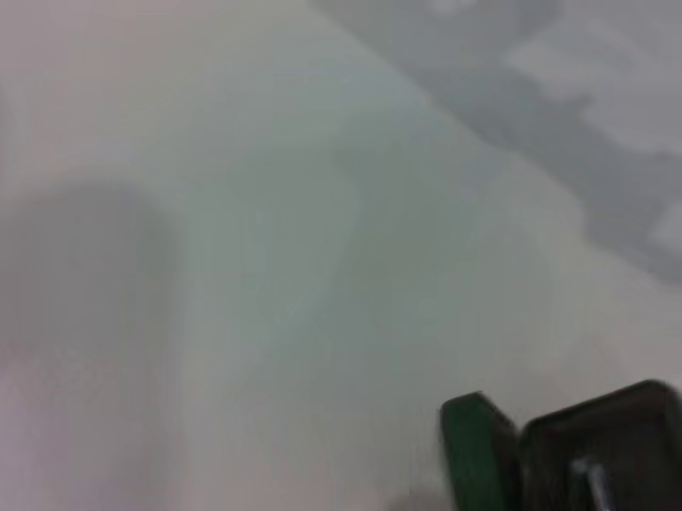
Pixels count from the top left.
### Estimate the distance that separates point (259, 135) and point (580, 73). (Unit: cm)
Best guess: 23.7 cm.

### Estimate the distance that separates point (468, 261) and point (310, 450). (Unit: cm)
Best guess: 13.2 cm.

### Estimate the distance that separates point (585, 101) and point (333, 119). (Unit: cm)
Best guess: 18.0 cm.

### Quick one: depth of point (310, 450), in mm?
Its depth is about 268 mm.

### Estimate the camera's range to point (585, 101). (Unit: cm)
Maybe 43.6 cm.

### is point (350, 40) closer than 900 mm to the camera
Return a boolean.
True

